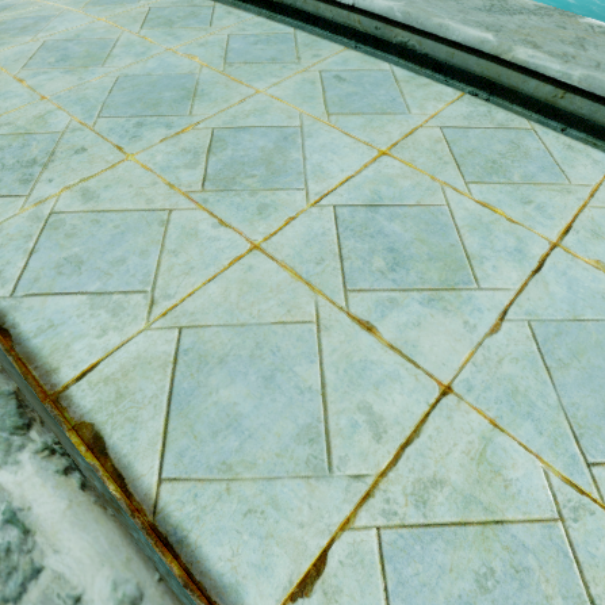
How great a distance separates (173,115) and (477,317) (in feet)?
6.31

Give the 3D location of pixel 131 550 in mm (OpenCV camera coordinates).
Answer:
(-326, 480, 933)

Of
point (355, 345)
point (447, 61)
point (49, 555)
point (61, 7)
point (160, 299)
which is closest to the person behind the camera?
point (49, 555)

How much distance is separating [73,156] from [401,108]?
170 cm

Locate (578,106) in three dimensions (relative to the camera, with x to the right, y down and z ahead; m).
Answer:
(1.35, -0.96, 1.91)

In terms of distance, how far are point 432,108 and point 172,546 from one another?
2278 mm

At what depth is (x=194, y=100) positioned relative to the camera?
2.48m

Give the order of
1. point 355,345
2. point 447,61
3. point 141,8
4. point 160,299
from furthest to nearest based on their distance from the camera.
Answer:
point 141,8, point 447,61, point 160,299, point 355,345

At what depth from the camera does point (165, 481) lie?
4.25ft

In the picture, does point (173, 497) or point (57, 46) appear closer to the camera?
point (173, 497)

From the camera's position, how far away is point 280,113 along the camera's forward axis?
92.2 inches

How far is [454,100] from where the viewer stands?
232 cm

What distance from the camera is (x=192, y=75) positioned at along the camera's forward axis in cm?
267

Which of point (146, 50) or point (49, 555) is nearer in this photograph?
point (49, 555)

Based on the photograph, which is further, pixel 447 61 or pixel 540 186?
pixel 447 61

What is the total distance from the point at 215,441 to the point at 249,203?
1025 mm

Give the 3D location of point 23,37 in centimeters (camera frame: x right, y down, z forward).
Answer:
(-200, -193, 326)

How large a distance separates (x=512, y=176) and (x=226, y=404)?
162 centimetres

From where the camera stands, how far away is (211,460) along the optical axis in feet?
4.31

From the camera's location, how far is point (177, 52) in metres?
2.90

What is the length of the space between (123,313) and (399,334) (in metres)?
0.98

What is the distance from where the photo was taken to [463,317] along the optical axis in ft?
5.00

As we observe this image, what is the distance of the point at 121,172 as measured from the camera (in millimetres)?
2114
